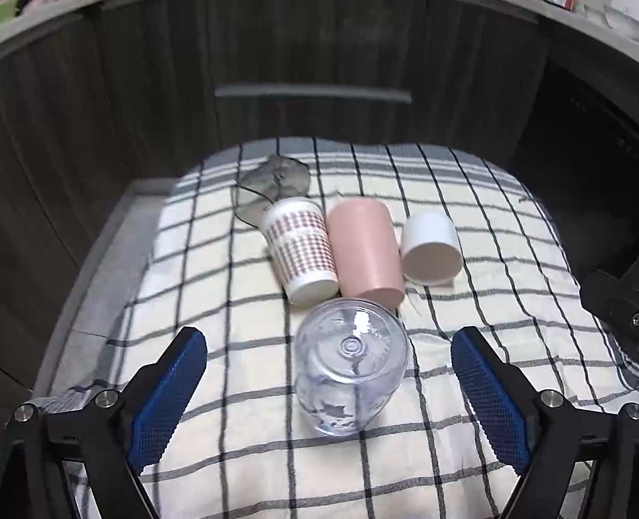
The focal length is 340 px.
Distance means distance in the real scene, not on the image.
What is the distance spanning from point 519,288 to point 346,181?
0.934 ft

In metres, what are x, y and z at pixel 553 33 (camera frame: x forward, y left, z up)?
(0.628, -0.685, 0.651)

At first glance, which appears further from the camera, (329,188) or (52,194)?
(52,194)

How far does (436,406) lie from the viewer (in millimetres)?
272

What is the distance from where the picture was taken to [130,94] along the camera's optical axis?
85.3cm

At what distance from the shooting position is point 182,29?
71.4 centimetres

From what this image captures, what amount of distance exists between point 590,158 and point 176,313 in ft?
3.013

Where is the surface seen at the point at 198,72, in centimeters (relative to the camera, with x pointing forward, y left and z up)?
(82.4, 35.9, 54.0)

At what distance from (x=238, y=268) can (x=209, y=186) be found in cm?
16.9

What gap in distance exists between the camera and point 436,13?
2.219ft

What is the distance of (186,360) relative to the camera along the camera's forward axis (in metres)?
0.096

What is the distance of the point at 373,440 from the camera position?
253mm

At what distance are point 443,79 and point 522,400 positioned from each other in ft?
3.264

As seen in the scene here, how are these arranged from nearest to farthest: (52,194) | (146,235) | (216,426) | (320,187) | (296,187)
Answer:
1. (216,426)
2. (296,187)
3. (320,187)
4. (52,194)
5. (146,235)

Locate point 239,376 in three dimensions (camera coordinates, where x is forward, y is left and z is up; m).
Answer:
(0.288, 0.073, -0.108)

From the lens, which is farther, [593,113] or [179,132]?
[179,132]

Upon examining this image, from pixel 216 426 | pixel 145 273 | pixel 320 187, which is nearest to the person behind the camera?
pixel 216 426

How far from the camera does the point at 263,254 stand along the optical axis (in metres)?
0.387

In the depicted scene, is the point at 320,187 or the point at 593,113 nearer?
the point at 320,187

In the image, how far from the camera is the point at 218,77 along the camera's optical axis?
0.843m

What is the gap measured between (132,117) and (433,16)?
0.981 meters

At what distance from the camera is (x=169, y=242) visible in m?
0.394

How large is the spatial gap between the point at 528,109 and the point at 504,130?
11.6 cm
